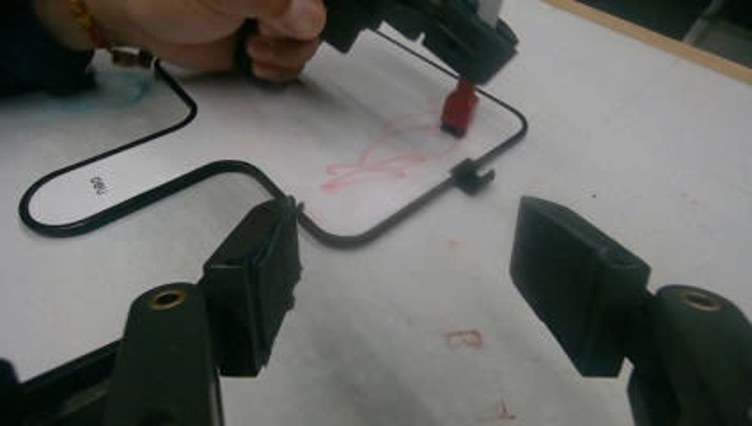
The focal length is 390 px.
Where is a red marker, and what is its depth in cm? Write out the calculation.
Location: (458, 109)
Endpoints: (446, 100), (474, 114)
Size in pixels = sqrt((474 - 446)^2 + (114 - 100)^2) = 31 px
Real size: about 1.8 cm
Distance = focal length * real size / size in pixels = 390 * 1.8 / 31 = 22.6 cm
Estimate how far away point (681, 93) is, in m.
0.295
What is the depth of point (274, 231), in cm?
8.2
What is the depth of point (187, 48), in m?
0.205
